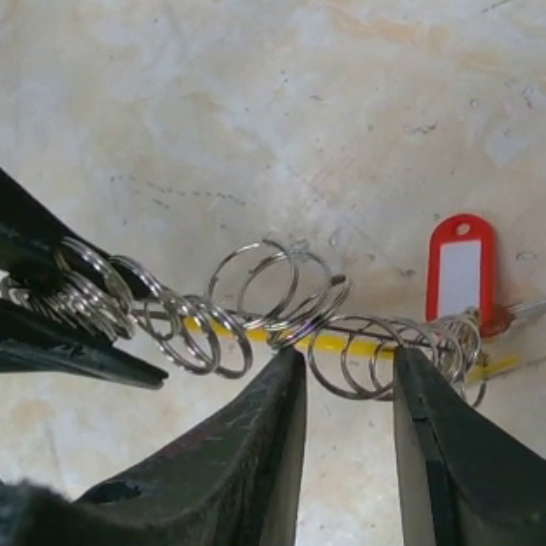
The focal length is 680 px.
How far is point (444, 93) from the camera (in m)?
0.252
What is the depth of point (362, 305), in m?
0.250
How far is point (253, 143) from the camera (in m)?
0.275
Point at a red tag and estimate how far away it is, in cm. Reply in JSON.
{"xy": [461, 246], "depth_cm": 23.2}
